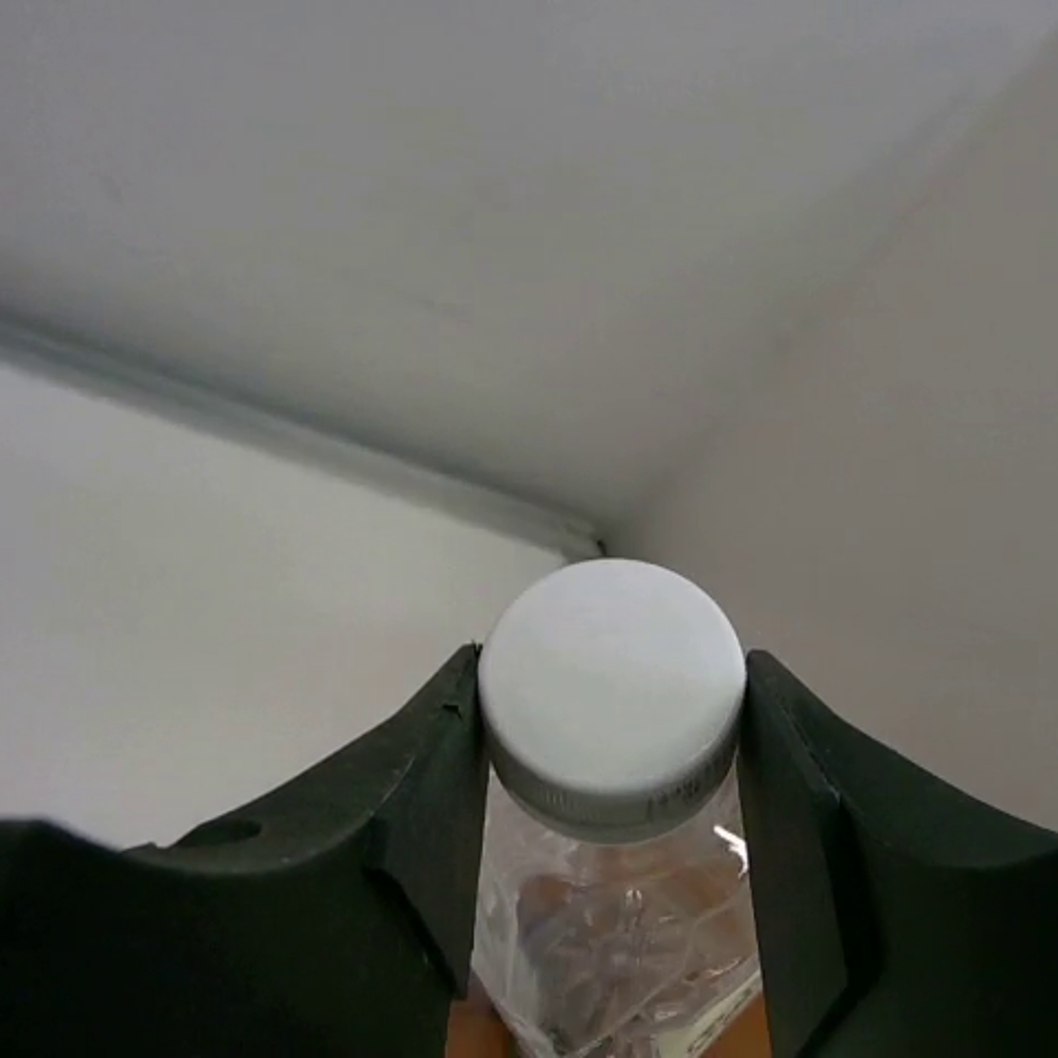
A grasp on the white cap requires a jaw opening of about 1.5 inches.
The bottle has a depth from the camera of 4.8 inches.
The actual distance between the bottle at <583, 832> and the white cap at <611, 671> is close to 0.9 inches.
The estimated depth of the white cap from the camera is 5.0 inches.
